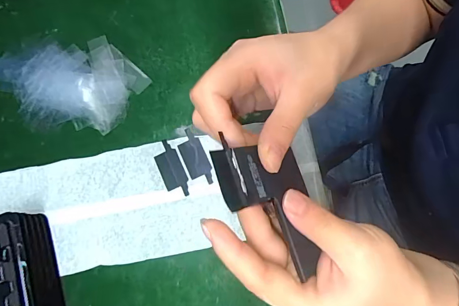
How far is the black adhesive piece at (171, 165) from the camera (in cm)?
27.4
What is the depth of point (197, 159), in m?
0.275
